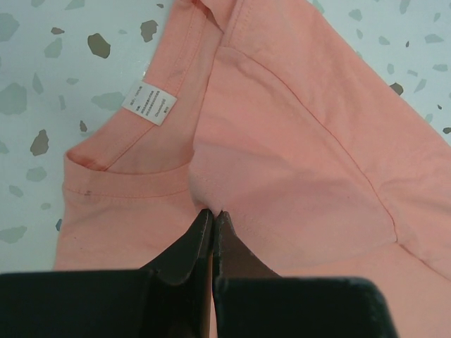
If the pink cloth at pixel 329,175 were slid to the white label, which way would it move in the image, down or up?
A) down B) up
B) up

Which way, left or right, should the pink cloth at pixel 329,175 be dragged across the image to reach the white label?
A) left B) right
A) left

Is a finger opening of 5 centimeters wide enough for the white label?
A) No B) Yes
B) Yes

